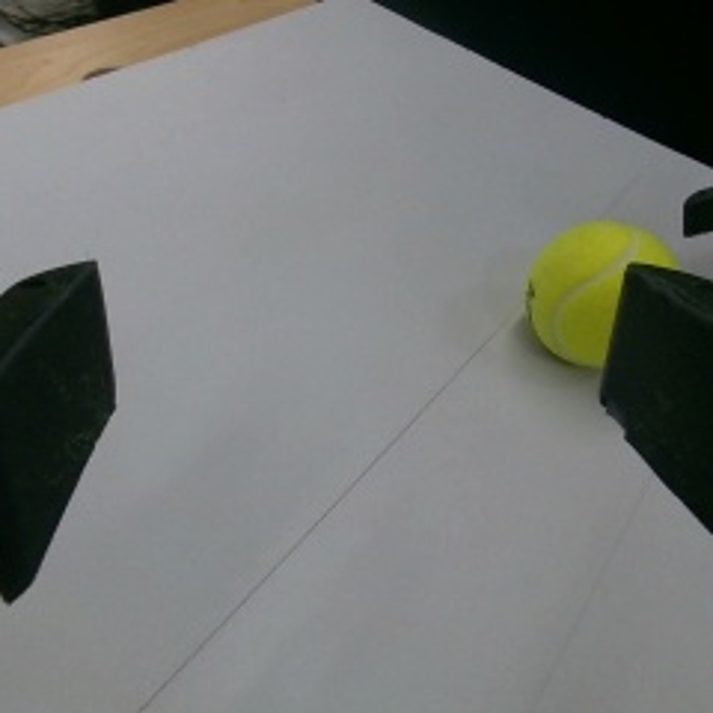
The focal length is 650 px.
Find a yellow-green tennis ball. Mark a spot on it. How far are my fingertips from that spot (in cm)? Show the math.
Where the fingertips would meet: at (346, 328), depth ≈ 10.8 cm
Yellow-green tennis ball: at (583, 259), depth ≈ 27.5 cm
Ahead = object depth - fingertip depth = 27.5 - 10.8 = 16.7 cm
Right of the fingertips ≈ 10.9 cm
Down from the fingertips ≈ -3.7 cm
Distance = √(ahead² + right² + down²) = √(16.7² + 10.9² + (-3.7)²) = 20.3 cm
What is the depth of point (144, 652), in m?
0.198
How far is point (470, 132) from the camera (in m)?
0.450
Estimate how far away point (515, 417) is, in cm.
28.6
